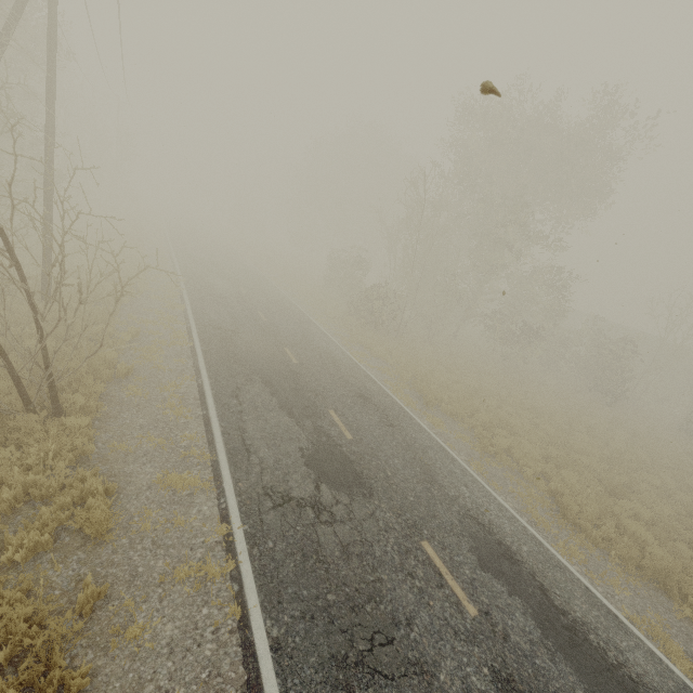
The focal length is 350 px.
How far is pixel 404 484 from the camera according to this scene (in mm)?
8898

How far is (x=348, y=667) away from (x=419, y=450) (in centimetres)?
646

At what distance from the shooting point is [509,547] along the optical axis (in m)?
8.00

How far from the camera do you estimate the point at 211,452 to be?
8.15 m

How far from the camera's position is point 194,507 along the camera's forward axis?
264 inches

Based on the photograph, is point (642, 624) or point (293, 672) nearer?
point (293, 672)

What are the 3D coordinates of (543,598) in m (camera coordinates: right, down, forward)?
(3.93, 5.03, 6.92)

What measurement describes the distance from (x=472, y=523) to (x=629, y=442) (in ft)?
50.9

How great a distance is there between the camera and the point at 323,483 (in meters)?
8.05

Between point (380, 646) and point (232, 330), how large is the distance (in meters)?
12.8

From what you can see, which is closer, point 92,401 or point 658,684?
point 658,684

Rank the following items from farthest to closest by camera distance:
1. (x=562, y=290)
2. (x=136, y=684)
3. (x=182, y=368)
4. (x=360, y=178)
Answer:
(x=360, y=178) → (x=562, y=290) → (x=182, y=368) → (x=136, y=684)

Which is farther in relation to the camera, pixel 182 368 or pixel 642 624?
pixel 182 368

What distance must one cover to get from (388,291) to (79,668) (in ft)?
72.1

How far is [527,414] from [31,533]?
1756cm

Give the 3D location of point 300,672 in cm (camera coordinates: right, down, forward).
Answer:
(-62, 437, 464)

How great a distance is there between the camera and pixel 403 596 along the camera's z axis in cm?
602

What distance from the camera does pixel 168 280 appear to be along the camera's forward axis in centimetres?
2042

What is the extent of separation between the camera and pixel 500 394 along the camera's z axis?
751 inches

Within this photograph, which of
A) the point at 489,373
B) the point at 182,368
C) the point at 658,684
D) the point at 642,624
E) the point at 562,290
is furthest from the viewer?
the point at 562,290
